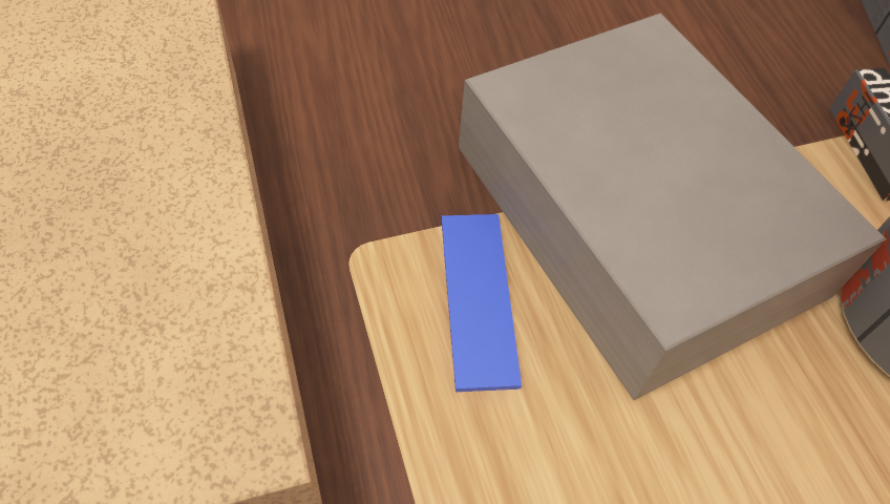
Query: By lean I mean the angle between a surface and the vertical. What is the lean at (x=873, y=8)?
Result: 0 deg
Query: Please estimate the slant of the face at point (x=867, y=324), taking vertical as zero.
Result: 0 deg
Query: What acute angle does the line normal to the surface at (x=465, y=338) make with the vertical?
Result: 0 deg
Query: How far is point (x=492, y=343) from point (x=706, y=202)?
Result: 9.0 centimeters
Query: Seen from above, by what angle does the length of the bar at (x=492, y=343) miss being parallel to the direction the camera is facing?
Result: 8 deg
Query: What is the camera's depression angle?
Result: 56 deg
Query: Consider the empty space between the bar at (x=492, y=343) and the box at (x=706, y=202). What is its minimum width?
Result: 0.3 centimeters
